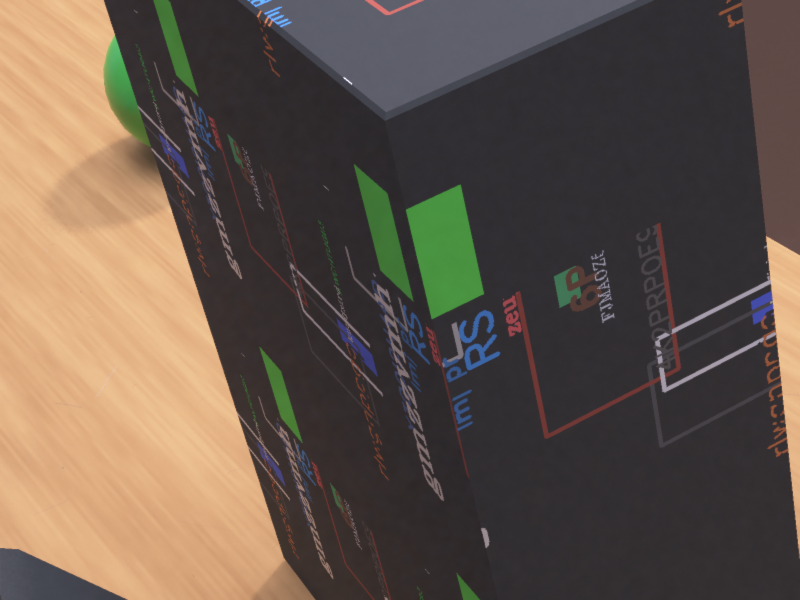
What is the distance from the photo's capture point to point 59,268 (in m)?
0.658

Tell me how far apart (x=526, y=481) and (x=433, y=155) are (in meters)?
0.069

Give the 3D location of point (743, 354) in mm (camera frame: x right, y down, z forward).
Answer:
(61, 10, 339)

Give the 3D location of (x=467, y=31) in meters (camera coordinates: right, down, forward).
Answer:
(0.011, -0.042, 0.295)

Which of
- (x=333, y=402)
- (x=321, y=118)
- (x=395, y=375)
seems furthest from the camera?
(x=333, y=402)

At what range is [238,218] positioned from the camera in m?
0.391

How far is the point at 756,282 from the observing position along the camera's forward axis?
0.332 meters

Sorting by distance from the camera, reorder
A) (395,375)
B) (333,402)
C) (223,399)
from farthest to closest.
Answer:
(223,399), (333,402), (395,375)

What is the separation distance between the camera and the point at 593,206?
306 millimetres

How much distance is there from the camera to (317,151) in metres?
0.318

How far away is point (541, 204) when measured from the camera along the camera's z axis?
0.301 meters

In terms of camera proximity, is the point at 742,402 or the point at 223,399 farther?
the point at 223,399

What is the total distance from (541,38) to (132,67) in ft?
0.506

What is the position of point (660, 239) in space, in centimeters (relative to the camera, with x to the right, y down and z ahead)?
(4.3, -1.0, 31.7)

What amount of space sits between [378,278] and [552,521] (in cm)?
5.5

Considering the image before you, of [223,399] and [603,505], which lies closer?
[603,505]

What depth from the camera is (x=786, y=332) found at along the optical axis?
0.551 m

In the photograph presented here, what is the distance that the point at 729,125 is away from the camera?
1.025 ft

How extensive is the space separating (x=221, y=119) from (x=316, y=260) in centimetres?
3.8

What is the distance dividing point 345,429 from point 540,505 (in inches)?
2.59

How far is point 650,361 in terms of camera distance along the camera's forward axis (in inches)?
12.93

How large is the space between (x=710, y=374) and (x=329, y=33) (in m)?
0.093
